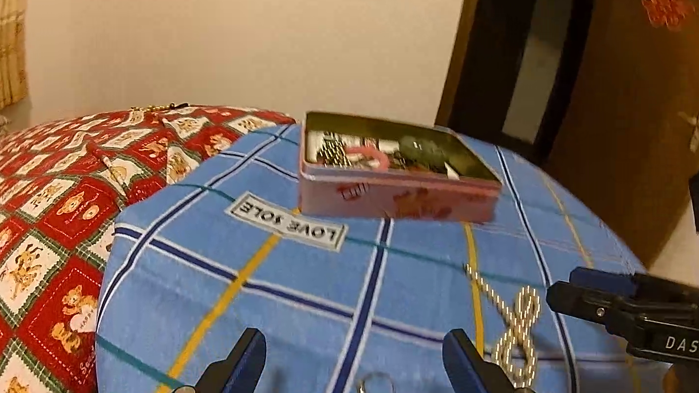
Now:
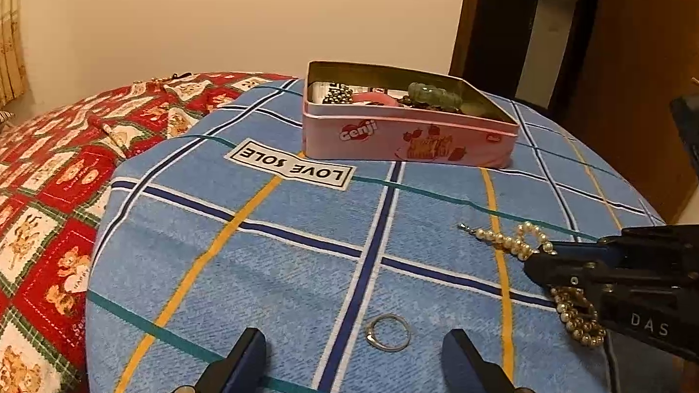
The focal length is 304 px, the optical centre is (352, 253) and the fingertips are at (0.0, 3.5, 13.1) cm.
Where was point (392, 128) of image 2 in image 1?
[383, 190]
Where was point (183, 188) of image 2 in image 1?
[187, 243]
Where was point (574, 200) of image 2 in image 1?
[551, 255]
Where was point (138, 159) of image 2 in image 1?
[142, 207]
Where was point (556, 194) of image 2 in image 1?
[534, 248]
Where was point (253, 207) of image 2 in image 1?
[254, 267]
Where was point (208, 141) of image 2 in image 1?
[209, 193]
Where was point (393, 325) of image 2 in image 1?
[380, 381]
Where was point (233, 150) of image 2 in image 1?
[233, 204]
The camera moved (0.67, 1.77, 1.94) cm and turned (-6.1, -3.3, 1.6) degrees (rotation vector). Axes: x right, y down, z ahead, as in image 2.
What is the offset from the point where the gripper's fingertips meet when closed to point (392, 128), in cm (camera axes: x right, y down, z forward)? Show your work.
In image 1: (383, 190)
Lens distortion: too large to triangulate
Estimated depth ≈ 22.2 cm
Right of the camera ≈ 3.1 cm
Down from the camera ≈ -9.9 cm
From the fingertips = (right, down, depth) - fingertips = (3.1, -9.9, 22.2) - (0.0, 3.5, 13.1) = (3.1, -13.4, 9.1) cm
Between the fingers? no
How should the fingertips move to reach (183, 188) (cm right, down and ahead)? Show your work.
In image 1: (187, 243)
Lens distortion: too large to triangulate
Estimated depth ≈ 17.2 cm
Right of the camera ≈ -11.0 cm
Down from the camera ≈ -4.3 cm
From the fingertips = (right, down, depth) - fingertips = (-11.0, -4.3, 17.2) - (0.0, 3.5, 13.1) = (-11.0, -7.8, 4.1) cm
Between the fingers? no
